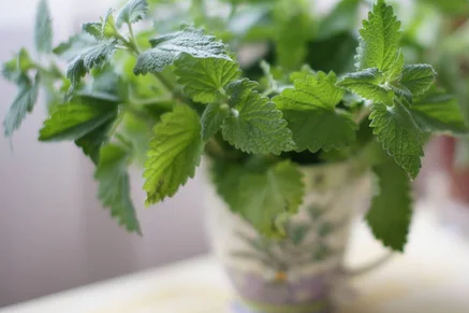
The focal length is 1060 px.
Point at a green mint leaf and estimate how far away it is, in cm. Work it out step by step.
Pixel: (172, 153)
Endpoints: (152, 203), (188, 107)
Apparent size = √((188 − 152)² + (203 − 107)²) = 103 px
Physical size ≈ 5.3 cm
Distance from the camera = focal length × physical size / apparent size = 1060 × 5.3 / 103 = 54.5 cm
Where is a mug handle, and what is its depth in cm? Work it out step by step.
Pixel: (367, 266)
Endpoints: (343, 274), (393, 255)
Apparent size = √((393 − 343)² + (274 − 255)²) = 53 px
Physical size ≈ 3.4 cm
Distance from the camera = focal length × physical size / apparent size = 1060 × 3.4 / 53 = 68.0 cm
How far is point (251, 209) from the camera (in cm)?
58.1
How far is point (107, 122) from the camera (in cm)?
56.8
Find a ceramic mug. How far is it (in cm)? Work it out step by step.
Pixel: (299, 253)
Endpoints: (235, 307), (366, 178)
Apparent size = √((366 − 235)² + (307 − 178)²) = 184 px
Physical size ≈ 11.1 cm
Distance from the camera = focal length × physical size / apparent size = 1060 × 11.1 / 184 = 63.9 cm
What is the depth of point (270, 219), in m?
0.581
